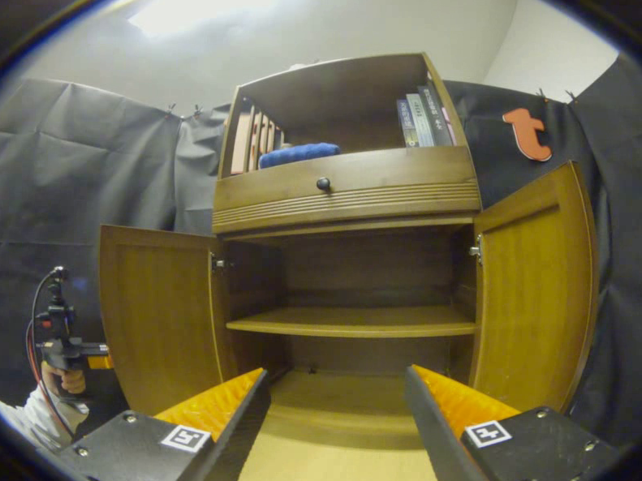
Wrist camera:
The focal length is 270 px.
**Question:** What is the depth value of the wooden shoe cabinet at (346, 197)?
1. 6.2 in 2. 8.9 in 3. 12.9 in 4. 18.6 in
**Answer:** 4. 18.6 in

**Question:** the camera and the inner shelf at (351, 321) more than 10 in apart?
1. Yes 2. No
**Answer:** 1. Yes

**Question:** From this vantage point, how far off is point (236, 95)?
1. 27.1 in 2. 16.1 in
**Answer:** 1. 27.1 in

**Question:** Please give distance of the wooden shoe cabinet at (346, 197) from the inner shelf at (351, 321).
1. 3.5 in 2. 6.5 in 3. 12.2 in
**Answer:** 3. 12.2 in

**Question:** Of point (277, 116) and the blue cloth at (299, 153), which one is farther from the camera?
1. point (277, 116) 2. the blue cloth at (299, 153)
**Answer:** 1. point (277, 116)

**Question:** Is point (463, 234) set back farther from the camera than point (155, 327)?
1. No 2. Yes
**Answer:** 2. Yes

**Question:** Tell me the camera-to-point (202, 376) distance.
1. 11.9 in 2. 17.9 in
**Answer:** 2. 17.9 in

